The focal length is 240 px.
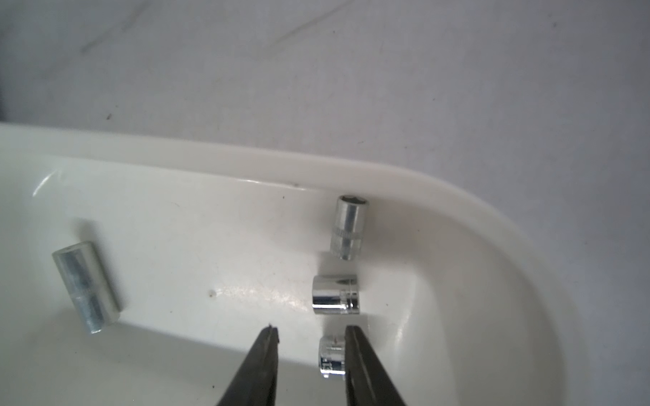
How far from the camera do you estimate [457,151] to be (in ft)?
0.34

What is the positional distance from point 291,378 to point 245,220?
0.09 meters

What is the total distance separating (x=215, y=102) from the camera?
0.11 meters

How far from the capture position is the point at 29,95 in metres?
0.12

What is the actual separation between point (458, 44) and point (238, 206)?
0.11 m

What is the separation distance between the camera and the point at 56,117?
4.66 inches

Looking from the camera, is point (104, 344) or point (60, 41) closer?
point (60, 41)

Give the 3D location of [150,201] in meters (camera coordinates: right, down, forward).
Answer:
(-0.092, -0.001, 0.122)

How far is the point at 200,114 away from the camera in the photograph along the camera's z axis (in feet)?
0.36

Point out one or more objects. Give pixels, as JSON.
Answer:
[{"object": "storage box", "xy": [237, 164]}]

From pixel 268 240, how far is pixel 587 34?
145mm

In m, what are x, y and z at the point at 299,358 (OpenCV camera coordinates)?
(-0.015, 0.080, 0.133)

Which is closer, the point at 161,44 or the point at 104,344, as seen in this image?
the point at 161,44

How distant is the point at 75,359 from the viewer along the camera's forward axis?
0.15m

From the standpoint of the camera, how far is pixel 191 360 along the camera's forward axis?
5.69 inches

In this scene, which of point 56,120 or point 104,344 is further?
point 104,344

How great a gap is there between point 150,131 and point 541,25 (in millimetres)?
168

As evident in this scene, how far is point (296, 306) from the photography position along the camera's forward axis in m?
0.13
